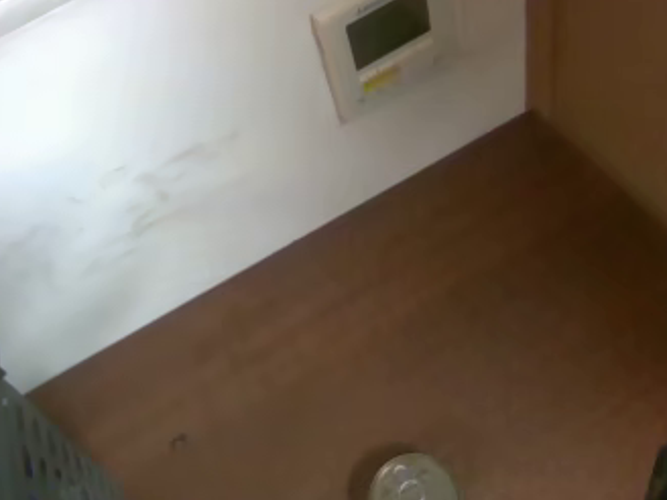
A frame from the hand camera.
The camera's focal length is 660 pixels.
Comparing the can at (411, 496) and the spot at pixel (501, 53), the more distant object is the spot at pixel (501, 53).
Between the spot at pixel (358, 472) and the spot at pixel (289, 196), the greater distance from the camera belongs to the spot at pixel (289, 196).
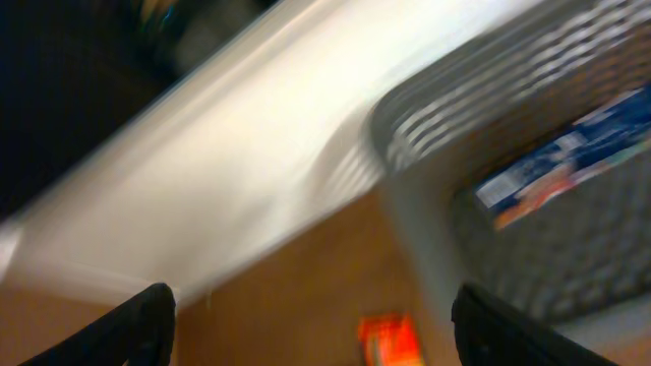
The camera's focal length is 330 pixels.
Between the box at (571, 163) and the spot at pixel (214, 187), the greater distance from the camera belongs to the spot at pixel (214, 187).
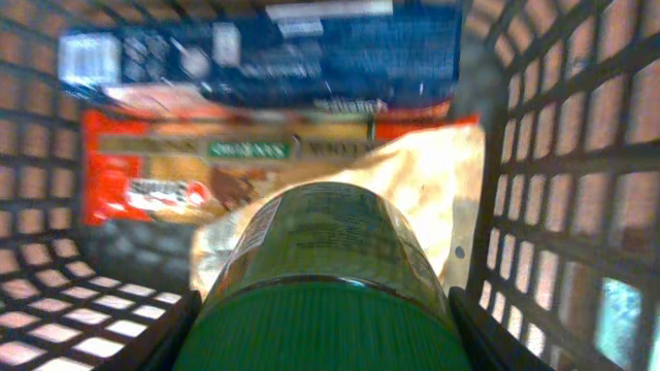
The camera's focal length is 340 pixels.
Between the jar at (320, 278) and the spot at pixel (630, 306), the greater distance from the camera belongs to the spot at pixel (630, 306).
